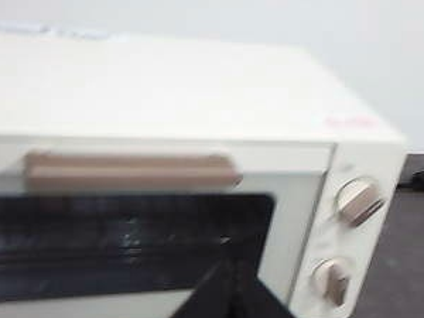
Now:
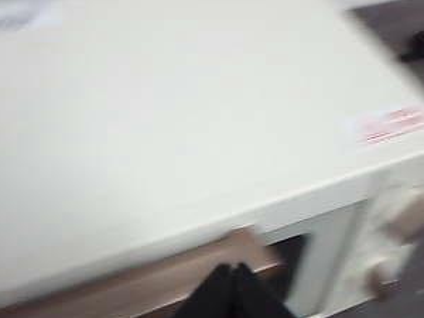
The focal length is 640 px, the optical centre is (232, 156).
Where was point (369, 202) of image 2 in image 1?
[327, 179]
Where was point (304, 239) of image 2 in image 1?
[273, 202]
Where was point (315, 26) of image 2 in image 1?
[308, 78]
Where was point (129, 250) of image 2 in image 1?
[136, 137]
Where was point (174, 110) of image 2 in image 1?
[189, 90]
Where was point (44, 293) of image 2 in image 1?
[71, 151]
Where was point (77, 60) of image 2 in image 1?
[128, 59]
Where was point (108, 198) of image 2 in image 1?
[129, 114]
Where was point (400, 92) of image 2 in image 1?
[360, 108]
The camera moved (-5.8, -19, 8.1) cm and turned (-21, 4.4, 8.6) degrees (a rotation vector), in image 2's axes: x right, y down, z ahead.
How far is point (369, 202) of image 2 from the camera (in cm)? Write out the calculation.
Same point in image 1: (327, 179)
Lens distortion: small
Corrected for the turn = (327, 179) rotated by (21, -4.4, -8.6) degrees = (265, -74)
Parallax in y = -74 - 202 = -276 px
Pixels from centre = -74 - 156 = -230 px
Depth = (focal length × move down - pixels from centre × move ahead) / parallax = (640 × (-19) - (-230) × 8.1) / (-276) = (-12160 - (-1863)) / (-276) = -10297 / (-276) = 37.3 cm
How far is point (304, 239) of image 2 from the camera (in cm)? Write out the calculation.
Same point in image 1: (273, 202)
Lens distortion: small
Corrected for the turn = (273, 202) rotated by (21, -4.4, -8.6) degrees = (213, -41)
Parallax in y = -41 - 239 = -280 px
Pixels from centre = -41 - 156 = -197 px
Depth = (focal length × move down - pixels from centre × move ahead) / parallax = (640 × (-19) - (-197) × 8.1) / (-280) = (-12160 - (-1595.7)) / (-280) = -10564.3 / (-280) = 37.7 cm
